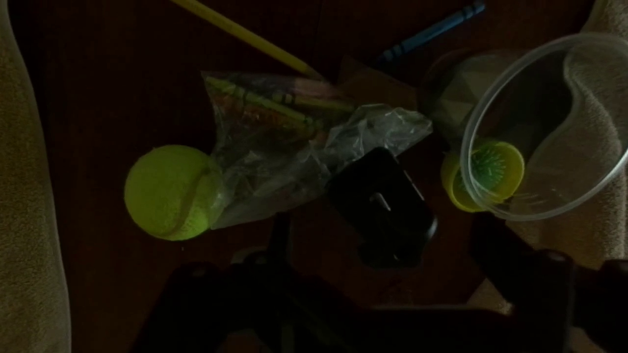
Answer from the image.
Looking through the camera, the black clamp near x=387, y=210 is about 191 millimeters away.
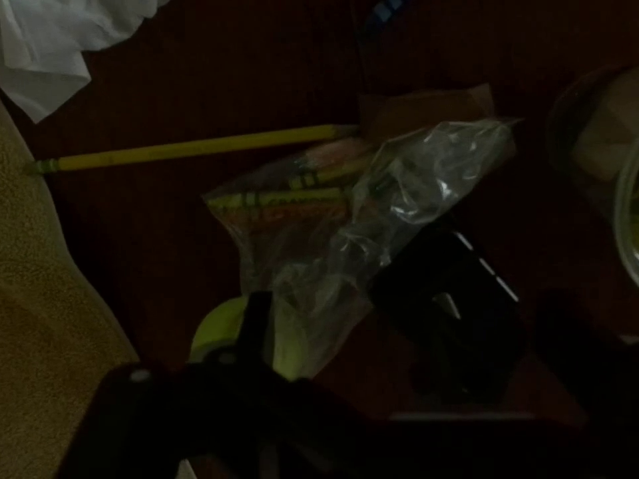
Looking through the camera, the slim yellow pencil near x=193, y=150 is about 256 millimeters away.
